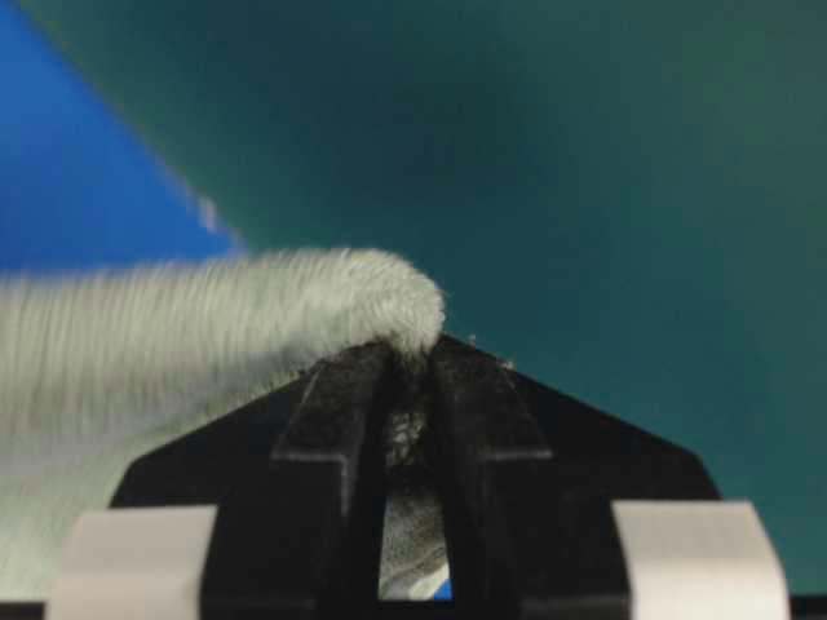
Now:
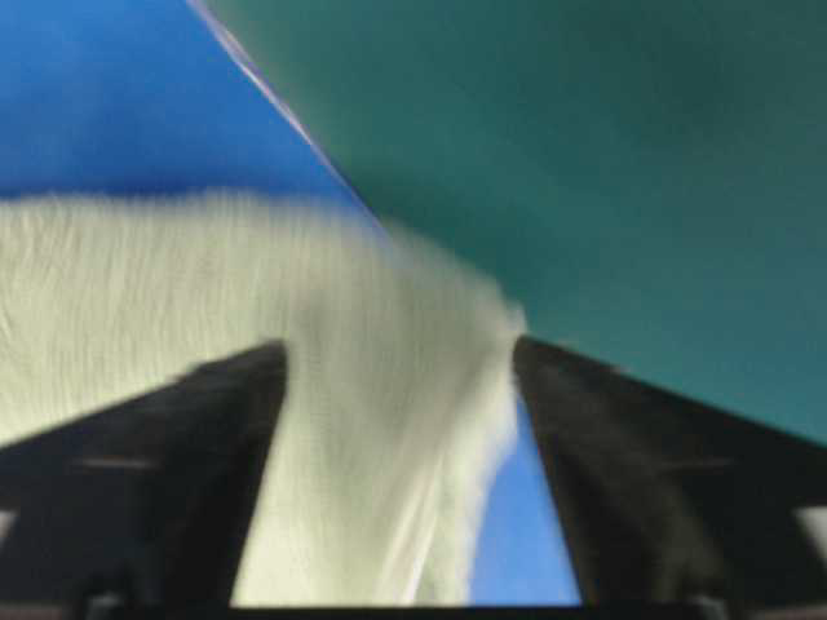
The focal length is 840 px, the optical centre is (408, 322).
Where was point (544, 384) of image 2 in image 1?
on the gripper
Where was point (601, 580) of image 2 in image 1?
on the gripper
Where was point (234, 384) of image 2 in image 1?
on the gripper
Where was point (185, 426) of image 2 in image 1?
on the gripper
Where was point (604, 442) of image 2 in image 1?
on the gripper
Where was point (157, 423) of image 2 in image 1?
on the gripper
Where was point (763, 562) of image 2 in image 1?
on the gripper
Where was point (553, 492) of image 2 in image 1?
on the gripper
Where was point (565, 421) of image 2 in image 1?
on the gripper
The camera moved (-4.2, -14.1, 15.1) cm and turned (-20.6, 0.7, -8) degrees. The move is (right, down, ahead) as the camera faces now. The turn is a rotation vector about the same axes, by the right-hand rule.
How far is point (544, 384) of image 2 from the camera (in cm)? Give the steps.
Match in image 1: it moves with the camera, so can't triangulate
Depth ≈ 13.3 cm
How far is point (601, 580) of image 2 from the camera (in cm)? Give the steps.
Match in image 1: it moves with the camera, so can't triangulate
Depth ≈ 11.6 cm
